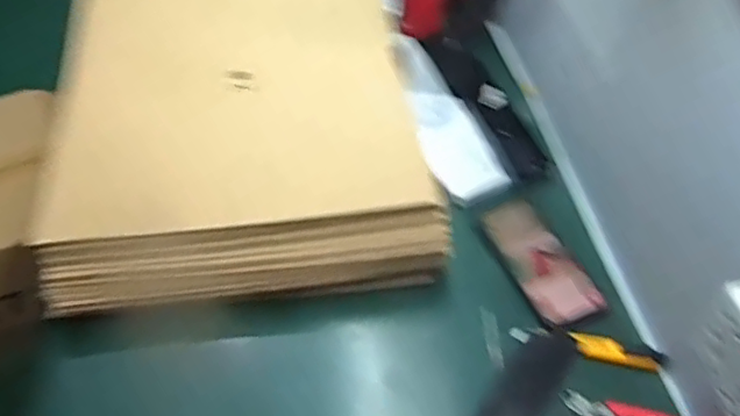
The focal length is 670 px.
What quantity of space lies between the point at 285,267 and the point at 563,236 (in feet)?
1.017

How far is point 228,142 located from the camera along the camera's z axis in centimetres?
76.8

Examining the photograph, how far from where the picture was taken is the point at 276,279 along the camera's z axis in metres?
0.674

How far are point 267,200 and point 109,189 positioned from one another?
7.02 inches

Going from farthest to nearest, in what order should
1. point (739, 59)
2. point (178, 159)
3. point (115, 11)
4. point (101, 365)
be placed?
point (115, 11) > point (178, 159) > point (101, 365) > point (739, 59)

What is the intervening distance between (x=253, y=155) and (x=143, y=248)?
6.77 inches

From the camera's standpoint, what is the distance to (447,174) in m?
0.794

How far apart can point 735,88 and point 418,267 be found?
0.331 meters

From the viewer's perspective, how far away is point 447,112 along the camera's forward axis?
2.763 feet

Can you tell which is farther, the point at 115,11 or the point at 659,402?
the point at 115,11

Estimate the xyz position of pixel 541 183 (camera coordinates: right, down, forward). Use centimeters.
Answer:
(20.3, -3.0, 78.6)

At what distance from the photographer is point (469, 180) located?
79.0 centimetres

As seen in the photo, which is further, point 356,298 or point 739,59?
point 356,298

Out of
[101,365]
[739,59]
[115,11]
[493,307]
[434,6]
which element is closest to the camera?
[739,59]

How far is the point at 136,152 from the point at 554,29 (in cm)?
51.8

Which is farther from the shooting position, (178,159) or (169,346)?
(178,159)

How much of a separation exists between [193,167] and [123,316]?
0.597ft

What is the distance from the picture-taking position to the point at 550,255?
28.55 inches

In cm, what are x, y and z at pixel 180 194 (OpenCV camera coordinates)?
(-20.3, -1.4, 74.3)

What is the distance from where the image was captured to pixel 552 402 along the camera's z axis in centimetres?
62.7

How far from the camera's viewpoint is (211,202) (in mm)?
733

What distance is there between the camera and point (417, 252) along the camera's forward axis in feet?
2.199

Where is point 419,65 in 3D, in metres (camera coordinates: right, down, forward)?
(0.061, -0.175, 0.826)
